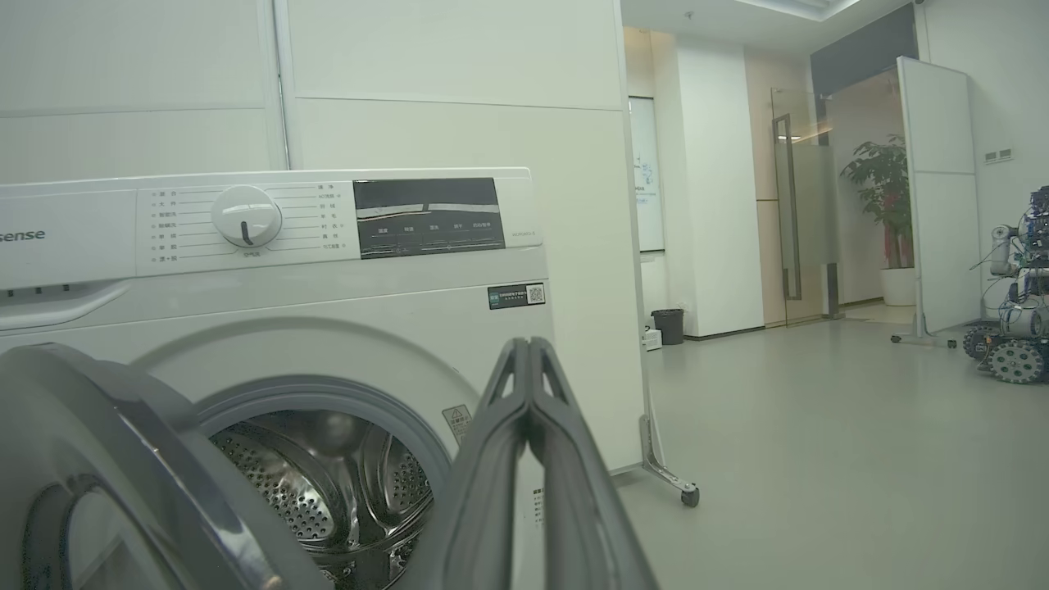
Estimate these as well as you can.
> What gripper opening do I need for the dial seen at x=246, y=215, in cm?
Around 5.1 cm, I'd say.
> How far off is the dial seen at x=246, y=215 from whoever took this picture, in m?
Depth: 0.316 m.
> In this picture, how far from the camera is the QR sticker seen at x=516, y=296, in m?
Estimated at 0.406 m.
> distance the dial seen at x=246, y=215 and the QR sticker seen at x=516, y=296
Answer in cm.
Looks like 24.0 cm.
